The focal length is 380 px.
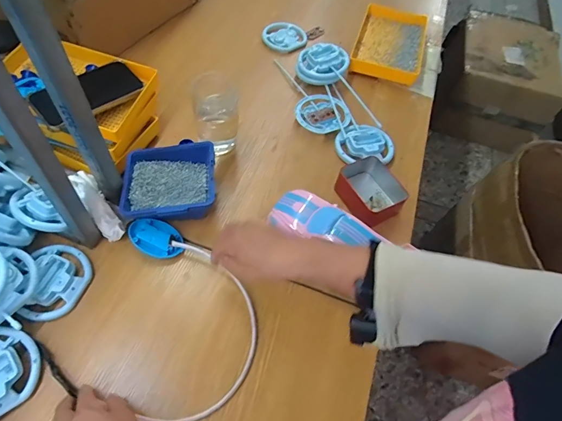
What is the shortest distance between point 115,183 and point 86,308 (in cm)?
17.4

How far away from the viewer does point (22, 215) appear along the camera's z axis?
0.489 metres

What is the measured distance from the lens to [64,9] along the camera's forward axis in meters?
0.599

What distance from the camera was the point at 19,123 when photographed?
0.338m

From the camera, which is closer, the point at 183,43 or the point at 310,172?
the point at 310,172

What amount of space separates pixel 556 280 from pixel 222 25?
86.6 cm

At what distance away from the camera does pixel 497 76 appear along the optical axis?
1340mm

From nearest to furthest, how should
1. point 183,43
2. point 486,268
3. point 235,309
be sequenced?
point 486,268
point 235,309
point 183,43

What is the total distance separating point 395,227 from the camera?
613 mm

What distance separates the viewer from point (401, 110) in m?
0.756

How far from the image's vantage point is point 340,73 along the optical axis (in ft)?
2.343

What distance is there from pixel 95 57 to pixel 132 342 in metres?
0.459

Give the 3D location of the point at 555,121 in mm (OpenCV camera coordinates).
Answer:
(1014, -334, 1441)

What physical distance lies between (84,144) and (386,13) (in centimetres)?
71.9

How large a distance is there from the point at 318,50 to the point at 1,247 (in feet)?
2.043

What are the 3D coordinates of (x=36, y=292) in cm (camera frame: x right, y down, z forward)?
(-32.1, 10.8, 48.4)

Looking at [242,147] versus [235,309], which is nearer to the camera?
[235,309]

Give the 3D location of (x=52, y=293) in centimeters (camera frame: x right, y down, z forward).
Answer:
(-30.6, 11.1, 49.3)

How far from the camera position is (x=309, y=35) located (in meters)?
0.835

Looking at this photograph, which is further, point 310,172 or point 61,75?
point 310,172

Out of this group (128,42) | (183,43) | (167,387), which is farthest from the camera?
(183,43)

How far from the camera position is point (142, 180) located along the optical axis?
0.564m

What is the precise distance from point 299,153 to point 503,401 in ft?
1.648
